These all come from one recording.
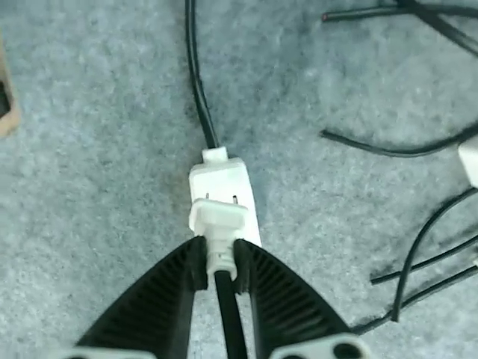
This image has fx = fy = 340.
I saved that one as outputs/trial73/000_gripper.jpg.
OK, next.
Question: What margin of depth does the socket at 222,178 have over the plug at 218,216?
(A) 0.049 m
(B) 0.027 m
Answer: (B)

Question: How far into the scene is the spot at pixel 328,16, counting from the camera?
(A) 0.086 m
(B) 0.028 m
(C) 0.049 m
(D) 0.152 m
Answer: (D)

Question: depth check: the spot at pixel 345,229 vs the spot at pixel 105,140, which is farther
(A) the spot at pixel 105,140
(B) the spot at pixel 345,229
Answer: (B)

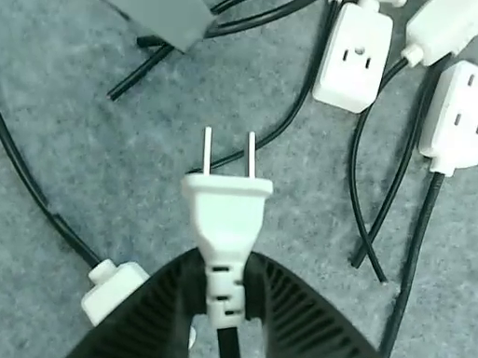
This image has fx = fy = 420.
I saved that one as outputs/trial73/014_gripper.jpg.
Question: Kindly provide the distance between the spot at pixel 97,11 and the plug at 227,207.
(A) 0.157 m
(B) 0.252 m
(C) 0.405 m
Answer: (A)

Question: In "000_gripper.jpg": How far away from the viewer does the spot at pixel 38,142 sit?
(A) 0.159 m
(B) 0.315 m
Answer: (A)

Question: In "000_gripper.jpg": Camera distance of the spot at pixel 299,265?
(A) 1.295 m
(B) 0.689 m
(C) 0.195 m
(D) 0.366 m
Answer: (C)

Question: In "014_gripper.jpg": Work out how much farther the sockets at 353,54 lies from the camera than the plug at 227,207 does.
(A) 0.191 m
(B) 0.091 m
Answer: (B)

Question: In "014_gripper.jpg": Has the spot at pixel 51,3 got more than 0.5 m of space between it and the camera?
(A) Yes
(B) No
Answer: (B)

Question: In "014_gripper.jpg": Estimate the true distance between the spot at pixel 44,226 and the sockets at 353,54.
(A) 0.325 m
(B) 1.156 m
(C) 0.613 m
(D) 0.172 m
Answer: (D)

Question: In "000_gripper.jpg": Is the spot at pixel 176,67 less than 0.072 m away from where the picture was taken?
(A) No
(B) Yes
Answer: (A)

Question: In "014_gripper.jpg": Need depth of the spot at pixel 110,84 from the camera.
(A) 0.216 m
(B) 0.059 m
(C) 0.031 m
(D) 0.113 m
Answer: (A)

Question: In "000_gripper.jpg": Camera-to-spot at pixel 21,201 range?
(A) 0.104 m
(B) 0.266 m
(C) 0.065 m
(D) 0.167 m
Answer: (D)

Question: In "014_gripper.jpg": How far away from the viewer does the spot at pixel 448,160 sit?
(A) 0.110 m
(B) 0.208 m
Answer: (B)

